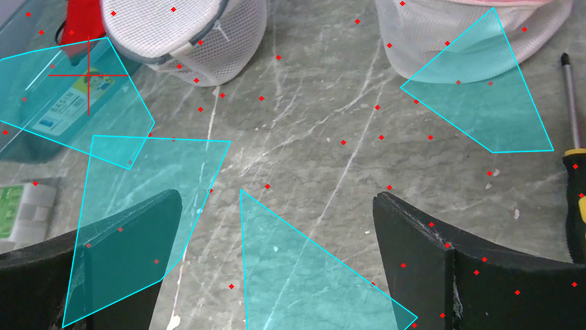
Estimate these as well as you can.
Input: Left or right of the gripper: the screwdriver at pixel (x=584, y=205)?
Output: right
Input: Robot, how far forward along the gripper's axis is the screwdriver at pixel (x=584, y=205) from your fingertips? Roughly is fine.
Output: 0.05m
